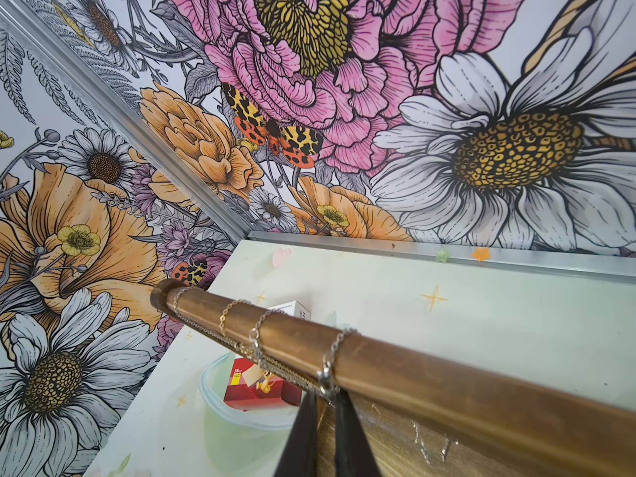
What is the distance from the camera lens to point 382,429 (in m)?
0.284

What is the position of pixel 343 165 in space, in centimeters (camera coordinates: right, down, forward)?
(3.6, -9.4, 37.8)

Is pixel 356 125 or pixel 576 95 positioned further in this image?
pixel 356 125

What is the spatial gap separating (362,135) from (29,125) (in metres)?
0.581

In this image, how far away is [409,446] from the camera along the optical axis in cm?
26.2

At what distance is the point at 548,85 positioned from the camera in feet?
0.662

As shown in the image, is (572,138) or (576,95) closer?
(576,95)

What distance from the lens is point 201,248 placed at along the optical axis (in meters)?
0.705

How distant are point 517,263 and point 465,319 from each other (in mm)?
94

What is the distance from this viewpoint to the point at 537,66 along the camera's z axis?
0.198m

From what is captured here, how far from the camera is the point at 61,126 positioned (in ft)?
1.683

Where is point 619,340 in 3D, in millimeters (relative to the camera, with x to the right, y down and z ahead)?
(273, 86, 231)

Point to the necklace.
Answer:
(332, 355)

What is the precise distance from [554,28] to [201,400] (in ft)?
1.955

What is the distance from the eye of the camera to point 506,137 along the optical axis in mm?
244

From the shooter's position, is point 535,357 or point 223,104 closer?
point 535,357

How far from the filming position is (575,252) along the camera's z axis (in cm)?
30.0

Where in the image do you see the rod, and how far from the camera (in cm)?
(446, 380), 7.1 cm

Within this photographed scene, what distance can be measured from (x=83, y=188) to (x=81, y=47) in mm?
227
